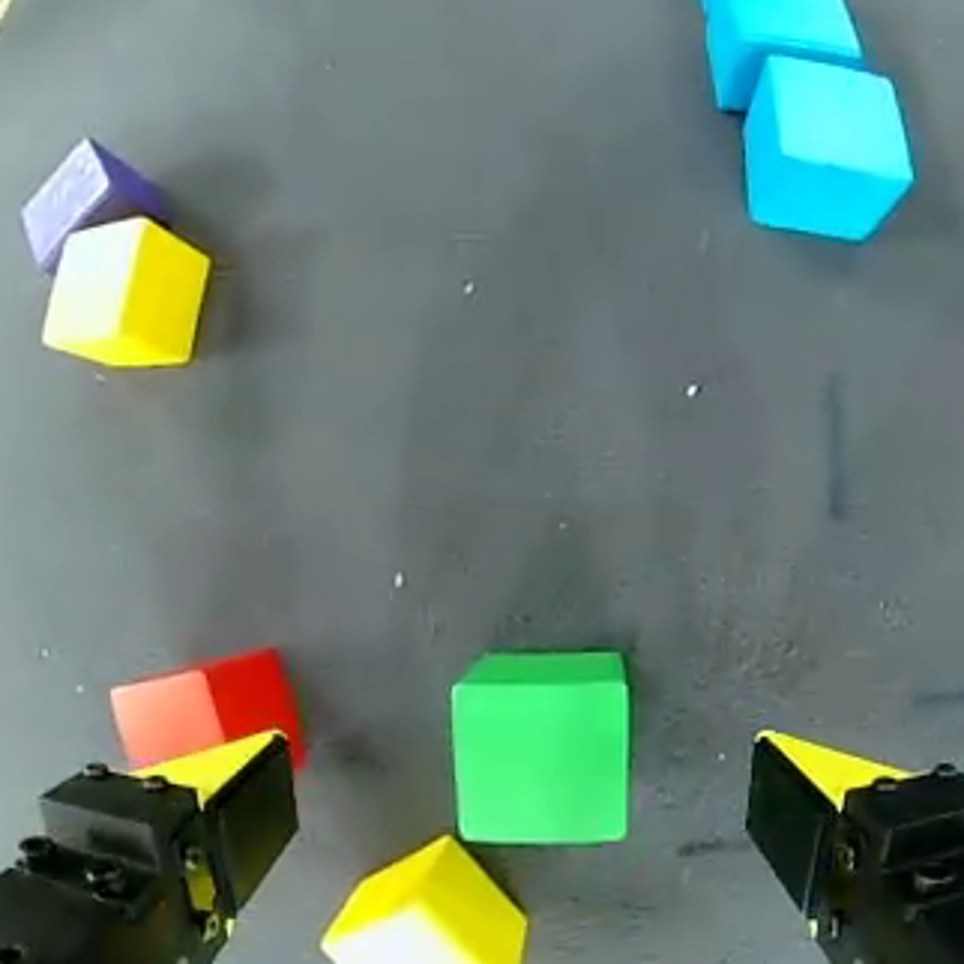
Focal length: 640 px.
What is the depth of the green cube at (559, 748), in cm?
10.7
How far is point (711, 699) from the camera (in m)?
0.129
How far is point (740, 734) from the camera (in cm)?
12.8
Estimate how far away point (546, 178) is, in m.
0.134
